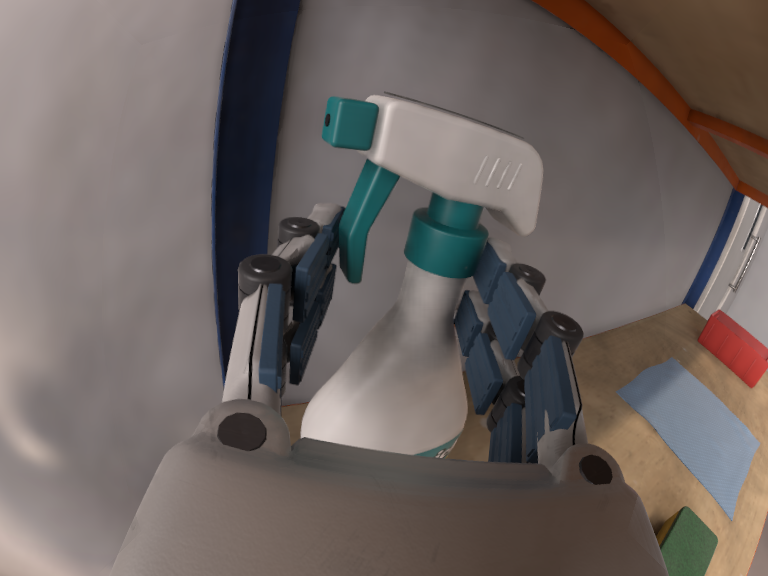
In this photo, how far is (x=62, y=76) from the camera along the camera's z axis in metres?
0.12

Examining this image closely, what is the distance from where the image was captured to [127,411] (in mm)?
252

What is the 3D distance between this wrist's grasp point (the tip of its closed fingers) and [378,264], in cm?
13.8

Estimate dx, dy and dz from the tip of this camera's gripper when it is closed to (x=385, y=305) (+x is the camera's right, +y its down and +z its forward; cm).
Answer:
(-0.7, 1.5, 16.3)

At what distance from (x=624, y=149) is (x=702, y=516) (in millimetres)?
450

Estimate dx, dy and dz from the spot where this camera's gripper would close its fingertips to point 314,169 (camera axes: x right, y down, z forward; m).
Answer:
(-0.053, -0.077, 0.073)

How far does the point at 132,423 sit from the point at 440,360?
0.29m

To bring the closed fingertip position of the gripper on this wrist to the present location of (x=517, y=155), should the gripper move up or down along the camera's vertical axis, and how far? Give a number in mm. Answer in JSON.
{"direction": "up", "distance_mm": 51}

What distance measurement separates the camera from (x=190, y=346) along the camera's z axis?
9.84 inches

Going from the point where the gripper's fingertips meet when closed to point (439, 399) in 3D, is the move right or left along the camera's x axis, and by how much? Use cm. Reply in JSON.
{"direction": "right", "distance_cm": 2.1}

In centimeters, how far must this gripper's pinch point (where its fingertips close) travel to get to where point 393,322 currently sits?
2.2

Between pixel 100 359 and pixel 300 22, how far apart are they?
278 mm

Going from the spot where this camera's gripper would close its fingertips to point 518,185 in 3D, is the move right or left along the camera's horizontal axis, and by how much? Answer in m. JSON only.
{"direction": "right", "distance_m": 0.046}

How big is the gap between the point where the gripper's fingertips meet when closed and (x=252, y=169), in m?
0.12

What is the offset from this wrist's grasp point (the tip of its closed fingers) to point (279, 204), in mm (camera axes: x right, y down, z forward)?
(-77, -55, 76)

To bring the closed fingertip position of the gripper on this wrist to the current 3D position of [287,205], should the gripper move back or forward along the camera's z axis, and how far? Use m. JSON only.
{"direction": "forward", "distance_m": 0.078}

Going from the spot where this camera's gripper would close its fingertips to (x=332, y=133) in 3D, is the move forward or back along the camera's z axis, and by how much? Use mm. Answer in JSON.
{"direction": "back", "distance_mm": 46}

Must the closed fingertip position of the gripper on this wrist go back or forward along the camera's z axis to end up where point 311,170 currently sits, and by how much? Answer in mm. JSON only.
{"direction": "forward", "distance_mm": 72}

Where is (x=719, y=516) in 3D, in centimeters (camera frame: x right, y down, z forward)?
(40.5, 27.6, 23.2)

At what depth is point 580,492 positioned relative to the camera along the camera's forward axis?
0.05m
